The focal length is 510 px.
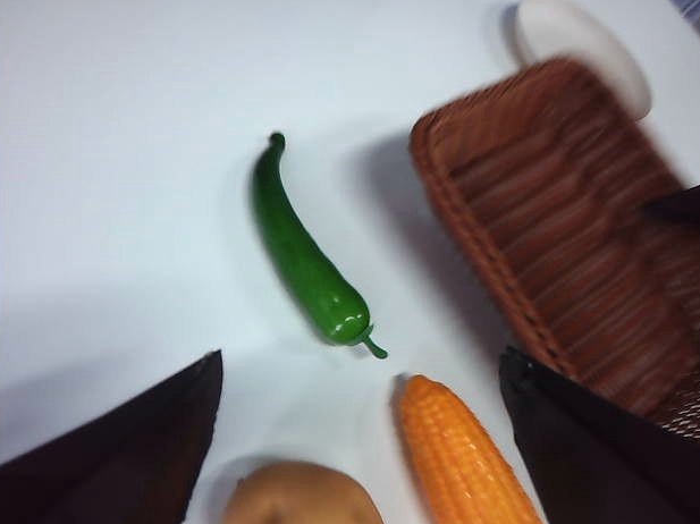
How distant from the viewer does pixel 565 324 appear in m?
0.367

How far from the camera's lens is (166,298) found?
298 millimetres

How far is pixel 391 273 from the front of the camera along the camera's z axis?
0.368 meters

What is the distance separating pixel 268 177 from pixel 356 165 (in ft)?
0.293

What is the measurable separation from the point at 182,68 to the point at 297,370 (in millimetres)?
236

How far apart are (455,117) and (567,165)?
5.02 inches

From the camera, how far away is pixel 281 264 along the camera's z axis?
0.320 metres

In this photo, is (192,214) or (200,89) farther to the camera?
(200,89)

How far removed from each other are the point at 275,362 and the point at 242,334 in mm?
26

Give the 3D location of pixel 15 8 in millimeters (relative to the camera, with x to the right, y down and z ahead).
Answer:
(-223, -169, 347)

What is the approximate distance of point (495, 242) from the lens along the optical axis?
37.8 centimetres

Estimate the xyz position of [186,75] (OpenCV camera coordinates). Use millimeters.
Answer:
(-118, -136, 379)

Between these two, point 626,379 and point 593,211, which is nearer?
point 626,379

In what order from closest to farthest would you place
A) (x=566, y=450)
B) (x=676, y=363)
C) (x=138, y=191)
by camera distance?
(x=566, y=450) → (x=138, y=191) → (x=676, y=363)

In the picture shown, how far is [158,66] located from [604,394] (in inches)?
15.22

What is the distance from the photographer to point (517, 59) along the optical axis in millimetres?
583

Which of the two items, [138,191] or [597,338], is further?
[597,338]

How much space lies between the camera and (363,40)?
19.06 inches

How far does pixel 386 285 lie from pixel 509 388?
9.42 inches

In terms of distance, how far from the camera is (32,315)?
26.7cm

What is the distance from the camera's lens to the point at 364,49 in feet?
1.569

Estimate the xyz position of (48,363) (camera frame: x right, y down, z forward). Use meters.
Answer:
(-0.149, 0.050, 0.259)

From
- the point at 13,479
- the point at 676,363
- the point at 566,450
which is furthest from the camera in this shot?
the point at 676,363
